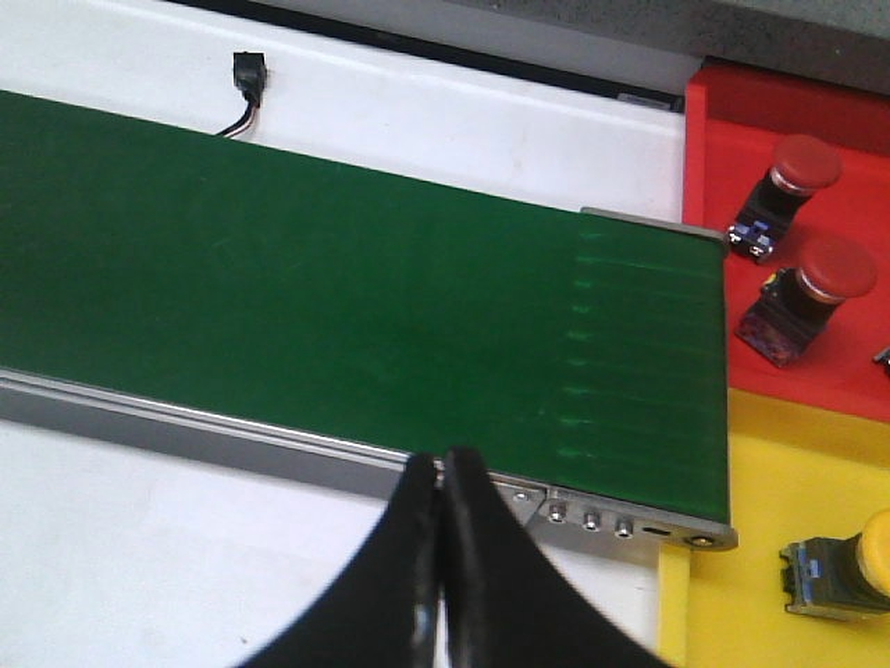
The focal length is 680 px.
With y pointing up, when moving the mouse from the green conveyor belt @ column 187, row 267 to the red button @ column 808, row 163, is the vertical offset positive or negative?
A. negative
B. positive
B
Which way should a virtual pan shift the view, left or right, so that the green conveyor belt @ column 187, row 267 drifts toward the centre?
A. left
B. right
A
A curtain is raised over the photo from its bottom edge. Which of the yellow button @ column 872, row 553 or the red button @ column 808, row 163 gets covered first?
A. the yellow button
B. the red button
A
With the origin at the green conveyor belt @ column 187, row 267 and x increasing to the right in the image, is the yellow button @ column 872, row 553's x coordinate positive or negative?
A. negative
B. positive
B
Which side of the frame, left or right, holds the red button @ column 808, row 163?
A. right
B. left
A
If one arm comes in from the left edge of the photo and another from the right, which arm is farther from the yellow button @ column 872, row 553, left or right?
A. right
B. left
B
